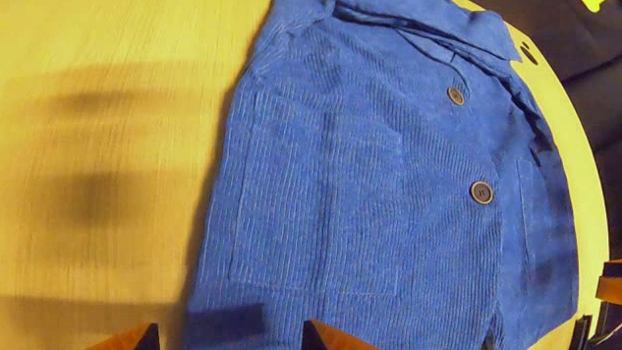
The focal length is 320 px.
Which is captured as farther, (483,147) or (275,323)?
(483,147)

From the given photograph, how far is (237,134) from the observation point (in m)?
0.196

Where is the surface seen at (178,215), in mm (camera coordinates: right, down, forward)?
(-79, 27, 174)

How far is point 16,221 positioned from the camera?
0.449 feet

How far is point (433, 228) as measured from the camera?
0.216m

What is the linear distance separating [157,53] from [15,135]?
135 millimetres

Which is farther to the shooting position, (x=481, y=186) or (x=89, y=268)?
(x=481, y=186)

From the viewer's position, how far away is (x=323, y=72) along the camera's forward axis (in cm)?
24.3

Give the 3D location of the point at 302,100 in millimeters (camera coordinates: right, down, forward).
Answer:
(-4, -61, 225)

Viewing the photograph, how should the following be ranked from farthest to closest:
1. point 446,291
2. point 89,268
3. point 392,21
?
1. point 392,21
2. point 446,291
3. point 89,268

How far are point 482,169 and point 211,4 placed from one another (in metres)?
0.297

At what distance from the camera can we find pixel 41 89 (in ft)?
0.573

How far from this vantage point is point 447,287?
202mm

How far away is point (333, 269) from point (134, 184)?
0.450 feet

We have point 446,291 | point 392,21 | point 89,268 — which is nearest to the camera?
point 89,268

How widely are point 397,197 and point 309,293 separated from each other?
9.8 centimetres

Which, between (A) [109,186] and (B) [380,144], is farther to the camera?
(B) [380,144]

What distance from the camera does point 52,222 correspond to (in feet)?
0.479

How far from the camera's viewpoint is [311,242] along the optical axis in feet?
0.605

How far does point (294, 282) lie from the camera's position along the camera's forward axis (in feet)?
0.562

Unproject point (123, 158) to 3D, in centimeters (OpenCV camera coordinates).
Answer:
(-11.8, -1.5, 17.6)

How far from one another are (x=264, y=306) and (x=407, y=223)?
11.5cm

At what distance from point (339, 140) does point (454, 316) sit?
0.547ft
